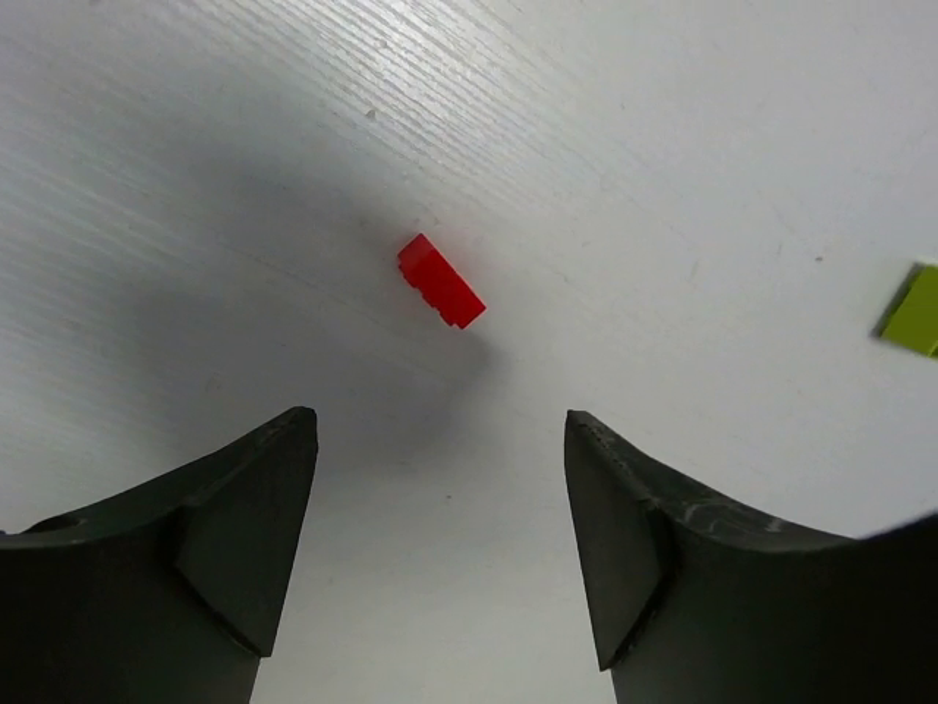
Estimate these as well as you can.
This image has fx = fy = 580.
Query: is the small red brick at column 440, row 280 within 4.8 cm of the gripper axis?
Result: Yep
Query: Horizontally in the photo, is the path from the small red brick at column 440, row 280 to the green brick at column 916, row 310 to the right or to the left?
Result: Right
